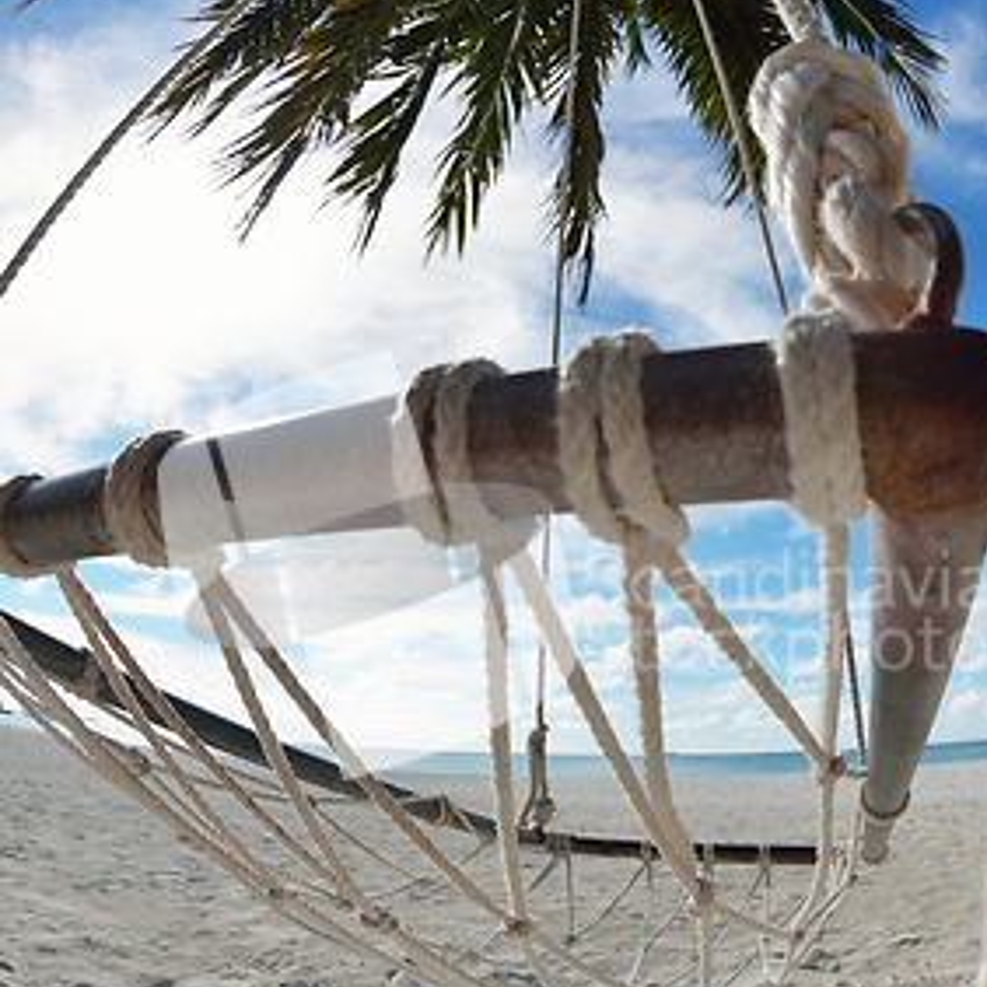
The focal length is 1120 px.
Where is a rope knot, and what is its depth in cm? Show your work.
Position in the image: (841, 180)
Edges: (799, 43), (883, 327)
Span in pixels = sqrt((883 - 799)^2 + (327 - 43)^2) = 296 px
Real span ≈ 10.5 cm
Depth = focal length * real span / span in pixels = 1120 * 10.5 / 296 = 39.7 cm
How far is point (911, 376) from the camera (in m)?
0.26
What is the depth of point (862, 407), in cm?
26.3
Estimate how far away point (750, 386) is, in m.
0.27
